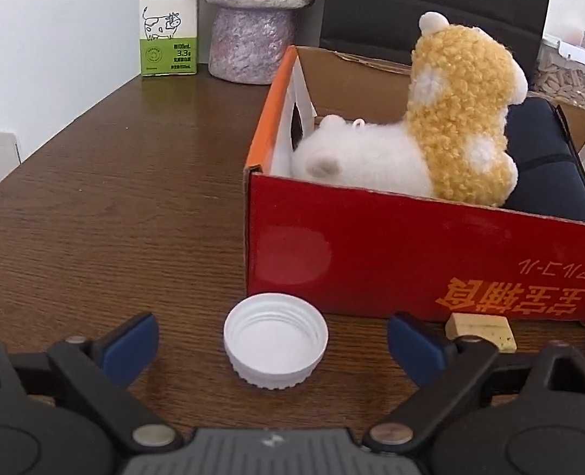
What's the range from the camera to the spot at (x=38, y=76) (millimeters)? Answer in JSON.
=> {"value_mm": 567}
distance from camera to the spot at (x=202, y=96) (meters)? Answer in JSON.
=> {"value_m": 0.406}
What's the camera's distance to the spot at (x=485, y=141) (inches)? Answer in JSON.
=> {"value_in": 7.0}
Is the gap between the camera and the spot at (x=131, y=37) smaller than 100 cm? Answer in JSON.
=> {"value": true}
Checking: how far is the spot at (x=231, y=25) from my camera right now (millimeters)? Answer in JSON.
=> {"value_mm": 412}
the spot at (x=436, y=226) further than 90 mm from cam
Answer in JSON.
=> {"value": true}
